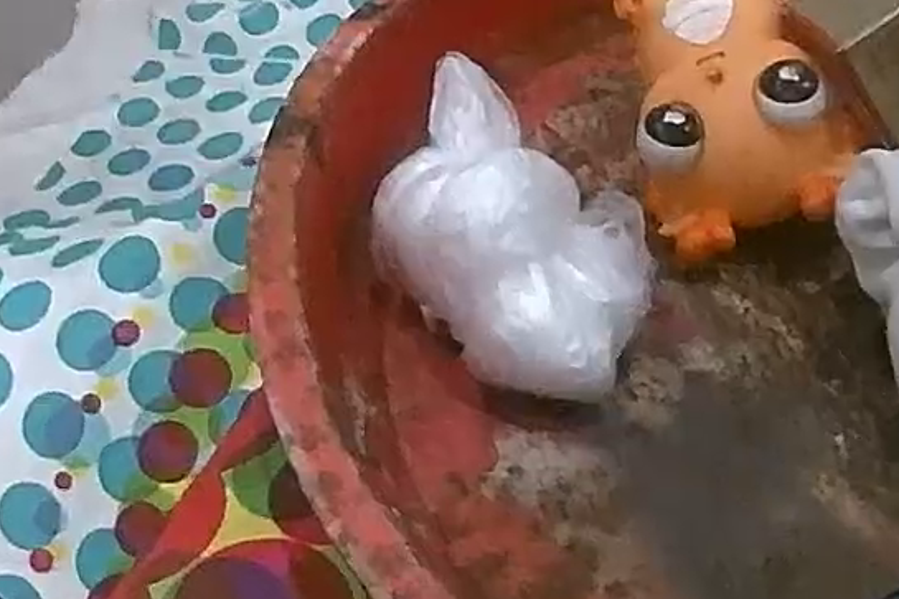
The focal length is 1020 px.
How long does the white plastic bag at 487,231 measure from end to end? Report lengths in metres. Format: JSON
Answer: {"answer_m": 0.061}
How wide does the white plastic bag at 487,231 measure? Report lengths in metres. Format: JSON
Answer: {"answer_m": 0.042}
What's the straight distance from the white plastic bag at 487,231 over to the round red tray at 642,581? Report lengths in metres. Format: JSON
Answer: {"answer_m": 0.074}
